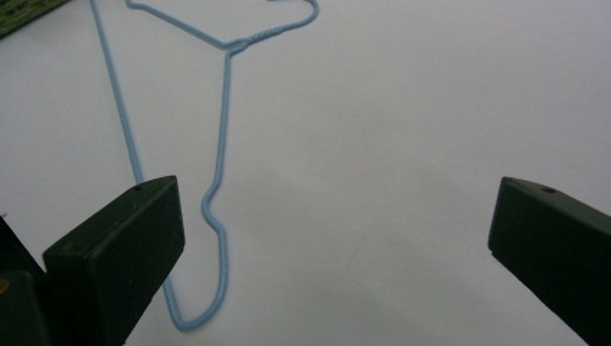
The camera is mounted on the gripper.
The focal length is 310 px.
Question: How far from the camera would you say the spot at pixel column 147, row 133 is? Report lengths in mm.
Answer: 240 mm

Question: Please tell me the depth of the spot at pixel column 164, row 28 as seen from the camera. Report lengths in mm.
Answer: 305 mm

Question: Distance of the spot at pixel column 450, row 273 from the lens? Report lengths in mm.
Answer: 168 mm

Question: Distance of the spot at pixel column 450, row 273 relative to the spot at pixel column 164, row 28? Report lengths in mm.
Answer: 321 mm

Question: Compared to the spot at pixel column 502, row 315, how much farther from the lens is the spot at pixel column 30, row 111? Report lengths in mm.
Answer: 108 mm

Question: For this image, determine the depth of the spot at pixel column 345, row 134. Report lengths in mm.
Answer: 221 mm

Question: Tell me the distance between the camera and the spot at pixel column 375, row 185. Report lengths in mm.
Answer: 199 mm

